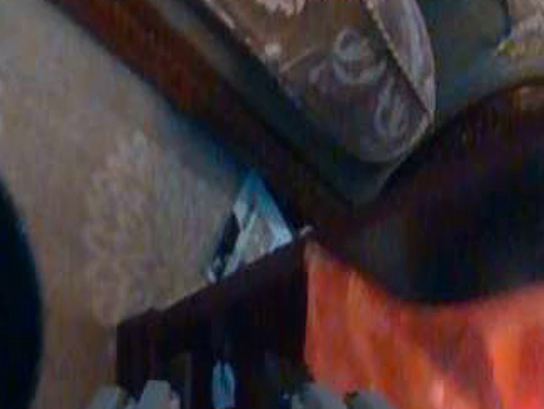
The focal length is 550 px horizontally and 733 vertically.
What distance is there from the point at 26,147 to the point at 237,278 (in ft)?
1.111

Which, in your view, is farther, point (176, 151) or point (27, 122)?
point (176, 151)

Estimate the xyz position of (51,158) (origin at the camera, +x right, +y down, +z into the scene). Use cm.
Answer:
(-33.4, -5.4, 79.6)

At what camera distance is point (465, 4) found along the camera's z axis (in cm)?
121.6

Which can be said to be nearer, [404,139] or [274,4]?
[274,4]

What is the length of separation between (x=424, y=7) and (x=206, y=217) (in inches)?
23.31

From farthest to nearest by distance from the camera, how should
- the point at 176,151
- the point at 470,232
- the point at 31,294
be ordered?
1. the point at 176,151
2. the point at 470,232
3. the point at 31,294

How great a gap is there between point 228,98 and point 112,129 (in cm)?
22.8

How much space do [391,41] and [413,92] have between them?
5.31 inches

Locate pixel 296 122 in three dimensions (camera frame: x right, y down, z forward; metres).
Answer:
(0.046, -0.129, 1.151)

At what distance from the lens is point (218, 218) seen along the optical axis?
3.776 feet

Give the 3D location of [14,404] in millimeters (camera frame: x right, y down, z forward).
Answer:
(-185, 108, 376)

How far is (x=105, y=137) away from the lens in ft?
2.993

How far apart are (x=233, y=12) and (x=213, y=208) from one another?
1.426 feet

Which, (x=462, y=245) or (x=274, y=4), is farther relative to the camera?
(x=274, y=4)

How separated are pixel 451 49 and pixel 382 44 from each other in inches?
13.61

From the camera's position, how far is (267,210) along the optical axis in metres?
1.327

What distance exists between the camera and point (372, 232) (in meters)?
0.658

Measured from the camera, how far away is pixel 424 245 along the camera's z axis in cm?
65.3

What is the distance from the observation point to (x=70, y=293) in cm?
75.0

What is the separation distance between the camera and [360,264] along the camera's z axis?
667mm

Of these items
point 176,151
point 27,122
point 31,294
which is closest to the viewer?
point 31,294

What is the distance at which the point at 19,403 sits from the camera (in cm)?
37.4
